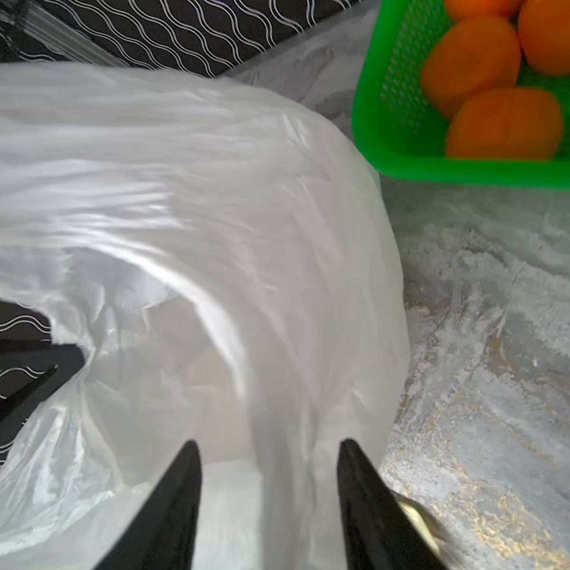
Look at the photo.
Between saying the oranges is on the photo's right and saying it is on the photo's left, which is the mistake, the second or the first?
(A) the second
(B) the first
A
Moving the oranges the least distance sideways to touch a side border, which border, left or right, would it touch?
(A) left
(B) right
B
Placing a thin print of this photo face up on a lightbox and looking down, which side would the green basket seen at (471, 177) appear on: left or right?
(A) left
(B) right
B
